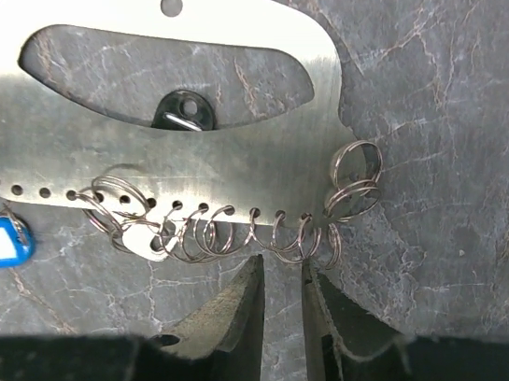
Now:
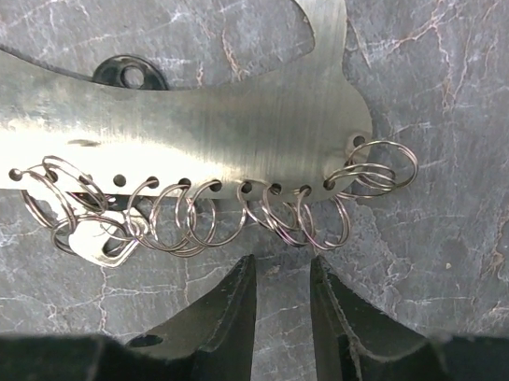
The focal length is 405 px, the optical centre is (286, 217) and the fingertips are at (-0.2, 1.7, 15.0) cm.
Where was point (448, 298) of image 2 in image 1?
[466, 285]
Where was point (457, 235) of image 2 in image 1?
[466, 222]
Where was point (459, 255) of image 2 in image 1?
[471, 242]
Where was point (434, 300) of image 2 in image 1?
[452, 286]
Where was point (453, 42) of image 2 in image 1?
[437, 45]
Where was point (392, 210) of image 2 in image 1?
[399, 201]
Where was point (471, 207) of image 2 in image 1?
[476, 195]
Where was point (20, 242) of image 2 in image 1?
[85, 242]
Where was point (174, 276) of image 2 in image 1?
[208, 268]
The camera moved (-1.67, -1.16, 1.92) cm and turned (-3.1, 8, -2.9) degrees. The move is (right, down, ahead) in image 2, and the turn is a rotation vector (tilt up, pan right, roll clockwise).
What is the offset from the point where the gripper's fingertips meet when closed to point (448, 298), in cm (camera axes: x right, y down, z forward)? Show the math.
Same point in image 1: (466, 285)
Lens distortion: small
Corrected for the turn = (466, 285) rotated by (3.1, -8, 2.9) degrees = (398, 267)
Disparity in x = 398 - 448 = -50 px
Pixels from centre = 398 - 286 = 112 px
Depth = (focal length · move right - pixels from centre · move ahead) / disparity = (405 · (-1.67) - 112 · 1.92) / (-50) = (-676.35 - 215.04) / (-50) = -891.39 / (-50) = 17.8 cm
Right of the camera = (x - centre x) · depth / focal length = (448 - 286) · 17.8 / 405 = 7.1 cm
Down from the camera = (y - centre y) · depth / focal length = (298 - 217) · 17.8 / 405 = 3.6 cm
From the fingertips = (right, down, depth) - fingertips = (7.1, 3.6, 17.8) - (-0.2, 1.7, 15.0) = (7.3, 1.9, 2.8) cm
Between the fingers? no
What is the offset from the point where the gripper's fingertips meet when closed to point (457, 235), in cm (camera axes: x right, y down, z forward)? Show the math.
Same point in image 1: (466, 222)
Lens distortion: small
Corrected for the turn = (466, 222) rotated by (3.1, -8, 2.9) degrees = (402, 208)
Disparity in x = 402 - 457 = -55 px
Pixels from centre = 402 - 286 = 116 px
Depth = (focal length · move right - pixels from centre · move ahead) / disparity = (405 · (-1.67) - 116 · 1.92) / (-55) = (-676.35 - 222.72) / (-55) = -899.07 / (-55) = 16.3 cm
Right of the camera = (x - centre x) · depth / focal length = (457 - 286) · 16.3 / 405 = 6.9 cm
Down from the camera = (y - centre y) · depth / focal length = (235 - 217) · 16.3 / 405 = 0.7 cm
From the fingertips = (right, down, depth) - fingertips = (6.9, 0.7, 16.3) - (-0.2, 1.7, 15.0) = (7.1, -1.0, 1.3) cm
Between the fingers? no
